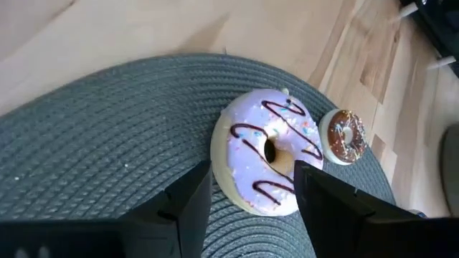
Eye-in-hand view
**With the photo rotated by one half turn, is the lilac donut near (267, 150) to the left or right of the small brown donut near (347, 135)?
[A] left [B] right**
B

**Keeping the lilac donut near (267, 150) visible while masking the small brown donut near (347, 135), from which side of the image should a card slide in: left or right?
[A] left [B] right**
B

